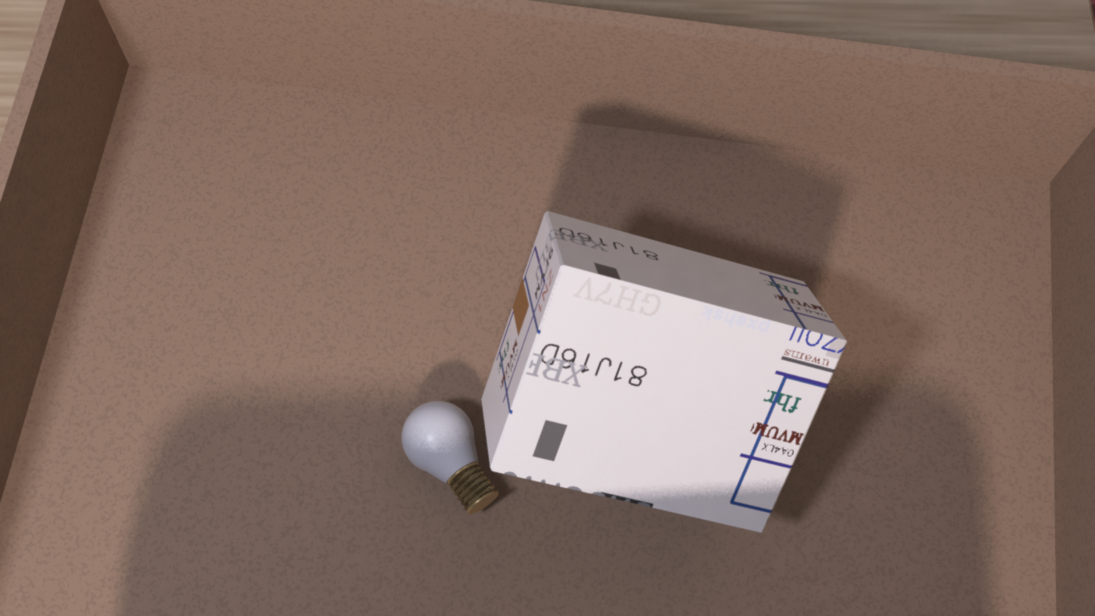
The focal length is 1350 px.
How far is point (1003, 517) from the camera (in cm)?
50.1
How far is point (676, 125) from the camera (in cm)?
55.3
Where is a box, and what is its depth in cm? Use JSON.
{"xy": [656, 374], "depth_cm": 43.3}
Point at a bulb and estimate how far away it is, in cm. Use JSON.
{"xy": [447, 452], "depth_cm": 48.1}
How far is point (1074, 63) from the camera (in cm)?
58.2
